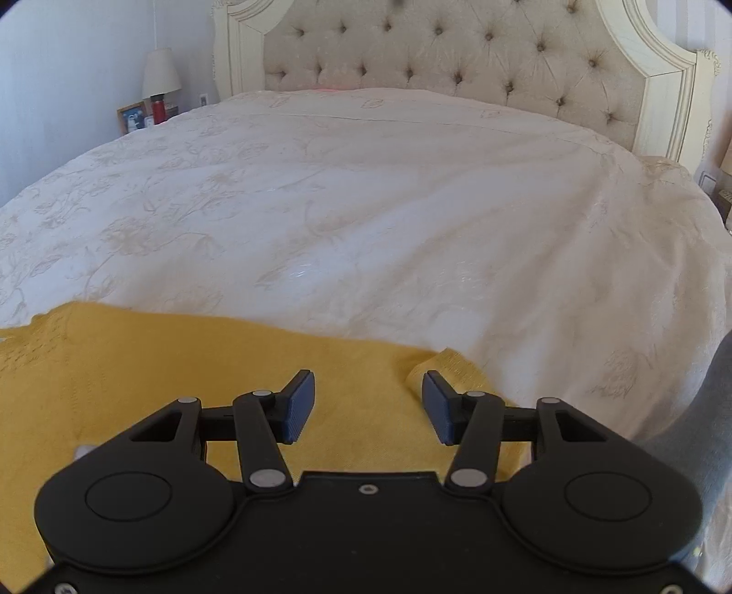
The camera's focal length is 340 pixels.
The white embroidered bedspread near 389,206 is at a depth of 0.391m.
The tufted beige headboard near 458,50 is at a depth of 0.798m.
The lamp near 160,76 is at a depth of 1.107m.
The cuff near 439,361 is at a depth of 0.227m.
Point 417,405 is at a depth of 0.220m.
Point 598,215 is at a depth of 0.390m.
